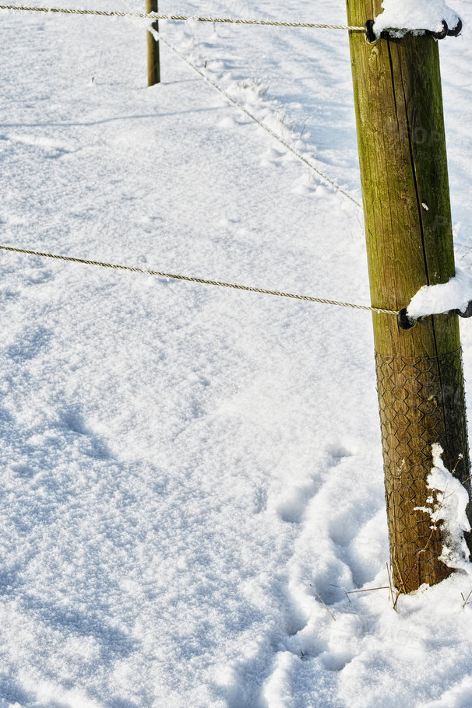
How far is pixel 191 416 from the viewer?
2.84 meters

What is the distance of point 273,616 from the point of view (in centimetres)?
217

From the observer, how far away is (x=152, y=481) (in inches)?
101

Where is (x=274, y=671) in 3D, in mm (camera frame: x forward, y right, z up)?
(2026, 85, -663)

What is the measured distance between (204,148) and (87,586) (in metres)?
3.14

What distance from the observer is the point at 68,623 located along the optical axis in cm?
213

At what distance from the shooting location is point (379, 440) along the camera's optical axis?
9.24ft

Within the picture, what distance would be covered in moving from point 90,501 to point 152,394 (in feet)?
1.72

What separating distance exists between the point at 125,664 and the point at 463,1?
30.9 feet

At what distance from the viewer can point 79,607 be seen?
7.12 ft

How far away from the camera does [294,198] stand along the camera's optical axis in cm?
434

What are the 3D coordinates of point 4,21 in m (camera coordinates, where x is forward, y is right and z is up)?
(7.71, -2.03, 2.90)

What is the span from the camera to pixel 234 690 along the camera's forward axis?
1984 millimetres

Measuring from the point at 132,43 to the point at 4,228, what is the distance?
3714 millimetres

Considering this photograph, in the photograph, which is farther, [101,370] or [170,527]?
[101,370]

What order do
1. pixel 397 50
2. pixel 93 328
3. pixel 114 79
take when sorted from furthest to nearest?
pixel 114 79 > pixel 93 328 > pixel 397 50

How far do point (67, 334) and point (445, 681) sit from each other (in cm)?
177

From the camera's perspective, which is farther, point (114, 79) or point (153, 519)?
point (114, 79)

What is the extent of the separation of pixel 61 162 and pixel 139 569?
287 centimetres

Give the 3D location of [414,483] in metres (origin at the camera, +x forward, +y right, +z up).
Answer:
(2.07, 0.40, -0.29)

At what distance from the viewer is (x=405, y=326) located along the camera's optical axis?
1887 mm

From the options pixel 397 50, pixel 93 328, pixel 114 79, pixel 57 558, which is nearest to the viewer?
pixel 397 50

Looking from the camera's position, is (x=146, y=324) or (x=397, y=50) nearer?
(x=397, y=50)
